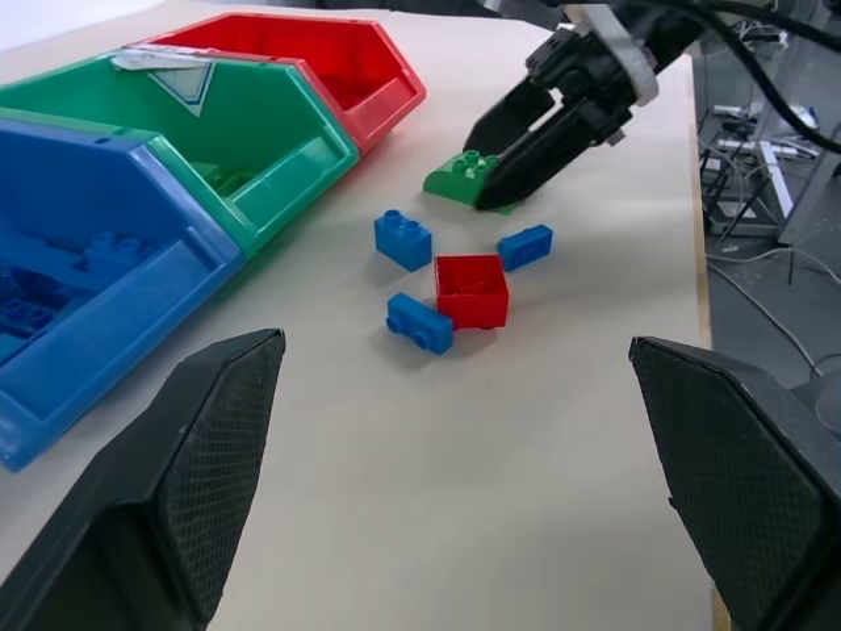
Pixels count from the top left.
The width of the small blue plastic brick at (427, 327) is 1.6 cm.
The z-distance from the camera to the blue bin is 24.3 cm.
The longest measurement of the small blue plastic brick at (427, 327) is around 3.3 cm.
